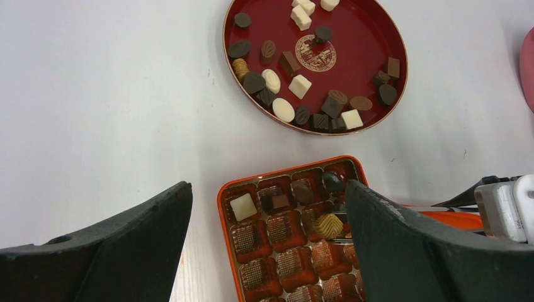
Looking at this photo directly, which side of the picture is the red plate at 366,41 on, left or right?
Right
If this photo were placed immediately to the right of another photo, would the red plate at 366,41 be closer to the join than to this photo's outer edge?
No
